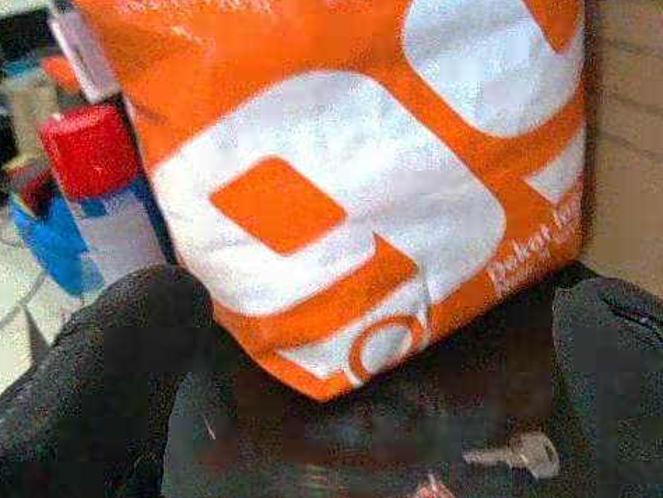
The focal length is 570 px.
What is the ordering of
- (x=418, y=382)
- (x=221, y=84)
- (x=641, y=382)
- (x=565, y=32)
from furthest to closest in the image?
(x=418, y=382), (x=565, y=32), (x=221, y=84), (x=641, y=382)

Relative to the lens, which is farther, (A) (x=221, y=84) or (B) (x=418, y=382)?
(B) (x=418, y=382)

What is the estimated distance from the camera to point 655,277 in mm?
400

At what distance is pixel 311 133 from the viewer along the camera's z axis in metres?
0.295

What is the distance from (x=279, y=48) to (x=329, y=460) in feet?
0.771

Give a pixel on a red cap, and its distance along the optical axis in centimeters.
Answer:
[90,157], 38.9 centimeters

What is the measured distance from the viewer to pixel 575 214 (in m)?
0.400

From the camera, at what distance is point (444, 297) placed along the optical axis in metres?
0.366

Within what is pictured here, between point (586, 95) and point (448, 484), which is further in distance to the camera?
point (586, 95)

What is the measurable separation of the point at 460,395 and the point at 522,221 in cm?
11.9

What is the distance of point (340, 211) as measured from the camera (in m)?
0.318

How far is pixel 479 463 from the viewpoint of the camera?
1.046 ft

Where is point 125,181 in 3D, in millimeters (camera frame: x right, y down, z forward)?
(-147, -48, 406)

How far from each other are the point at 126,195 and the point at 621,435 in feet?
1.256

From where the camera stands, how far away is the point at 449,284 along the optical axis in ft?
1.192

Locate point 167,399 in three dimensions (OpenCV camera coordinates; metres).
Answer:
(-0.024, 0.022, 0.083)

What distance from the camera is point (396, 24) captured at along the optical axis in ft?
0.921

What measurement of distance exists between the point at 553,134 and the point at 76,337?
0.339 m
